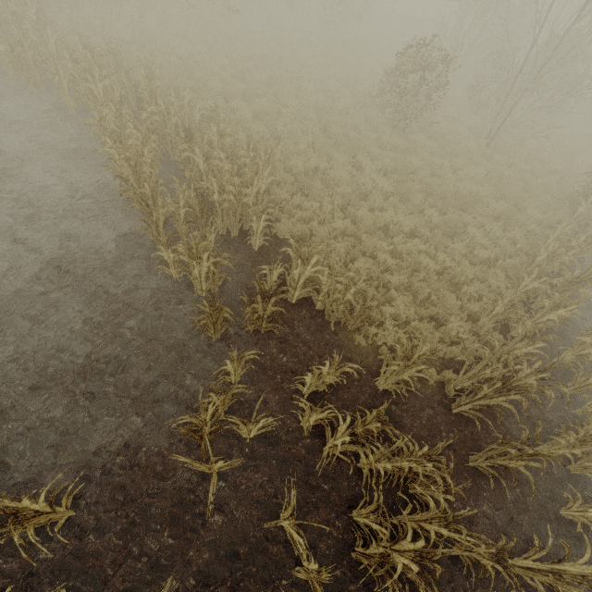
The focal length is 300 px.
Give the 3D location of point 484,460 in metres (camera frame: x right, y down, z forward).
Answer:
(3.42, 2.98, 5.38)

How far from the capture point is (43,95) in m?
10.1

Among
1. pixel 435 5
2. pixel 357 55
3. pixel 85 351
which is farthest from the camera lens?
pixel 435 5

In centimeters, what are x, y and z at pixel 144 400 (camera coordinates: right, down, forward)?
(-272, 187, 533)

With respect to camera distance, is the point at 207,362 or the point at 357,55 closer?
the point at 207,362

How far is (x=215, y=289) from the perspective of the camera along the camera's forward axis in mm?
6262

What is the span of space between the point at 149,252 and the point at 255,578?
6636mm

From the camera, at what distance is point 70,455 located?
468 cm

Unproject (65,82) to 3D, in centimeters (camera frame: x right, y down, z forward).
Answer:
(-713, -658, 914)

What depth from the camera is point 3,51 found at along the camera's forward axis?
904cm

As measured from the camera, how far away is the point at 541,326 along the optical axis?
7.29m

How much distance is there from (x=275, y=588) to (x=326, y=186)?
9519 millimetres

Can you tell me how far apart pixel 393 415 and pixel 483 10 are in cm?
2081

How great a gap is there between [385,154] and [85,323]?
11.1 m

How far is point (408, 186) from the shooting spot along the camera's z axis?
31.7 ft

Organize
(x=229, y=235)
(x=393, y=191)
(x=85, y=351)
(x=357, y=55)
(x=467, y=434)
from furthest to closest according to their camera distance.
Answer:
(x=357, y=55), (x=393, y=191), (x=229, y=235), (x=467, y=434), (x=85, y=351)

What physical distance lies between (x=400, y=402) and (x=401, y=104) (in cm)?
1245

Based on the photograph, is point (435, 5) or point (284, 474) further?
point (435, 5)

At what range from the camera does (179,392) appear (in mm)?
5504

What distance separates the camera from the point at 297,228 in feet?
26.9

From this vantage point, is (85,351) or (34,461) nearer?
(34,461)

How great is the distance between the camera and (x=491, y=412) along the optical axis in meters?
6.42

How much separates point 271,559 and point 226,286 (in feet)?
16.7
